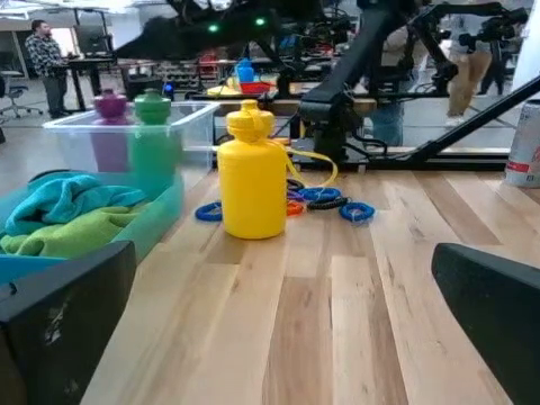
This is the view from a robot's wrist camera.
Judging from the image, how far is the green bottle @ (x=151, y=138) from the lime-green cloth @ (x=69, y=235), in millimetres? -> 222
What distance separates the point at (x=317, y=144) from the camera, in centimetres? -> 75.6
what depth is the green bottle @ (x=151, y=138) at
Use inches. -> 22.0
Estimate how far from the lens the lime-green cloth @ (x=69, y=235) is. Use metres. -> 0.388
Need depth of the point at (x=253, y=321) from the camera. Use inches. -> 13.9
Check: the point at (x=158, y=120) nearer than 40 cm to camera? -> No
